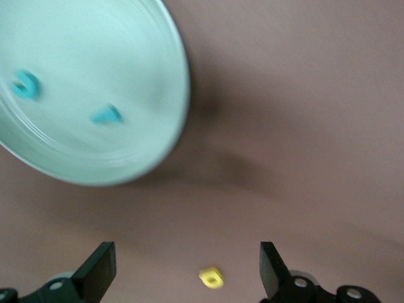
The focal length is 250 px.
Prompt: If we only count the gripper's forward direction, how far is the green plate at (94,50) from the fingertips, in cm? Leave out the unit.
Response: 5.6

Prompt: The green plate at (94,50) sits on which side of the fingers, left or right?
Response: left

